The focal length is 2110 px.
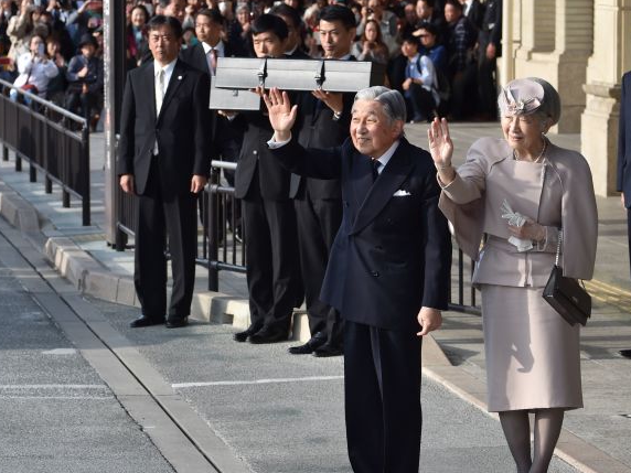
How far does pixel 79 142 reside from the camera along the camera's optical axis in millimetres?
18015

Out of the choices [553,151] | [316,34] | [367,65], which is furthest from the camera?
[316,34]

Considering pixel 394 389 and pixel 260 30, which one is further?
pixel 260 30

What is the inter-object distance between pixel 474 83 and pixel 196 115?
1468 cm

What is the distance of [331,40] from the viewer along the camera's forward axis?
10.6 m

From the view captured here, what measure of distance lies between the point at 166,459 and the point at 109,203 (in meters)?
6.87

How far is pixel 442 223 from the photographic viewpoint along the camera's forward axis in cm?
762

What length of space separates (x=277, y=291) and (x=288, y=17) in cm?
154

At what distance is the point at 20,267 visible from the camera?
15.6m

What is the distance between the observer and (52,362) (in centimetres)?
1136

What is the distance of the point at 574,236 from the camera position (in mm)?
7570

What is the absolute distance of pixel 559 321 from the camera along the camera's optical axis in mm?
7615

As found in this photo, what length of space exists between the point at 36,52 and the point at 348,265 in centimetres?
1943

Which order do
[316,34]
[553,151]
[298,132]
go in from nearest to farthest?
[553,151] < [298,132] < [316,34]

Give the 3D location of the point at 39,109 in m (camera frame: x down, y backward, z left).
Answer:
(-1.28, -21.20, 2.79)

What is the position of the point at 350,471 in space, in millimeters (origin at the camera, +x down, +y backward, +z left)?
(951, -8547, -140)

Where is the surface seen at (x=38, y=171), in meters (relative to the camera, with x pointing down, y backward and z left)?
(-0.66, -21.41, 2.82)

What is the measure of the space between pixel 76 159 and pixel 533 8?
9517mm

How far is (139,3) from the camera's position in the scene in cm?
2462

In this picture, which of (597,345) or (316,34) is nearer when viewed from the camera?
(597,345)

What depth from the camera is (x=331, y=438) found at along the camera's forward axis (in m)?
9.26

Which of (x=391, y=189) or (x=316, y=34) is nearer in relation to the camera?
(x=391, y=189)

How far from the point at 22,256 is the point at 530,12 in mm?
11416
